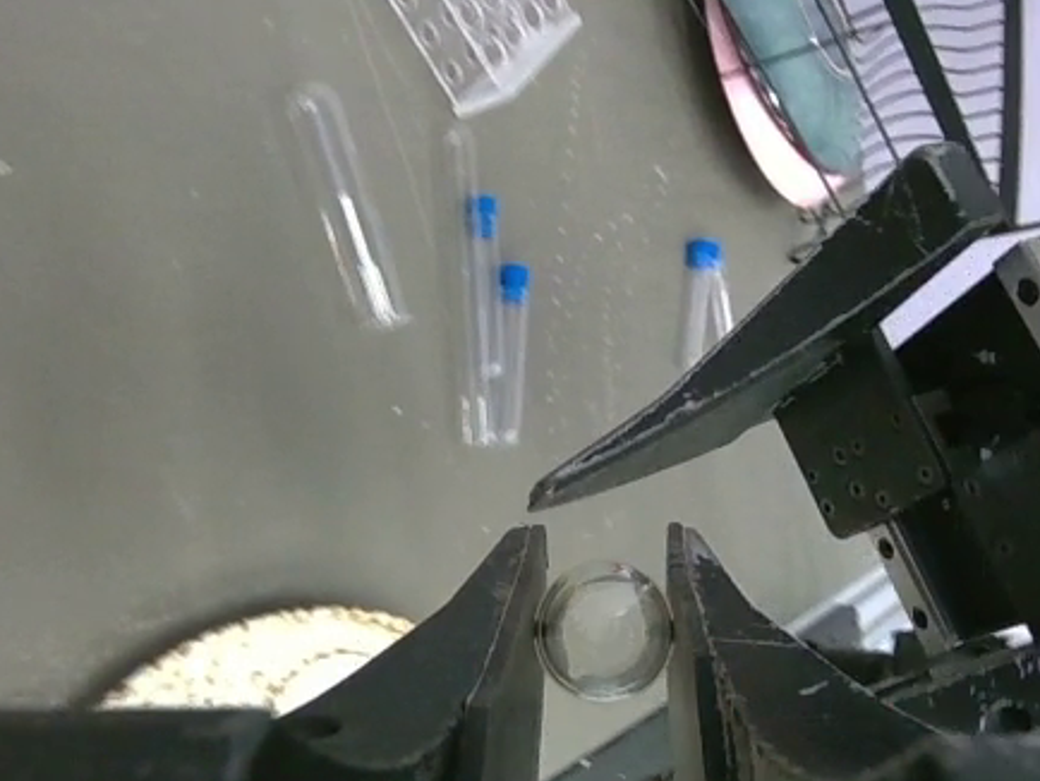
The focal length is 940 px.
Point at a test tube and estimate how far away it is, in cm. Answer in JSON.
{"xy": [343, 207], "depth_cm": 38.5}
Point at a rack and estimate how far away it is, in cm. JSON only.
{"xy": [914, 32], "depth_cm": 50.3}
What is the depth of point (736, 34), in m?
0.56
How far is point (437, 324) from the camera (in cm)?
42.3
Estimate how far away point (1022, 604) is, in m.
0.20
